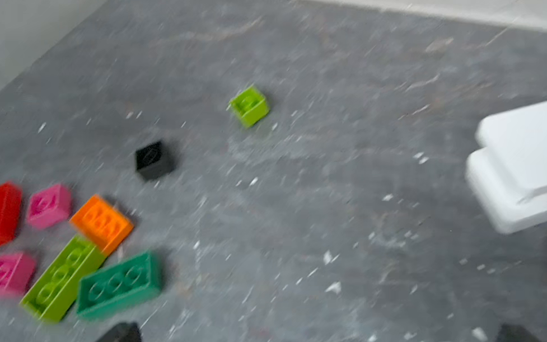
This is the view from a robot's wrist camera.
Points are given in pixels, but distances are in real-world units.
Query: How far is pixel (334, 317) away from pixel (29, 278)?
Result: 307 mm
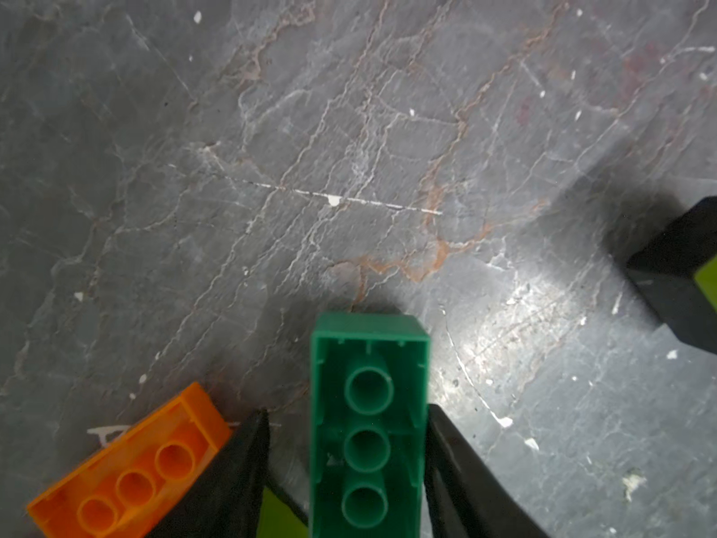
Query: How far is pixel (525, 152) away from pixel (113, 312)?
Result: 146 mm
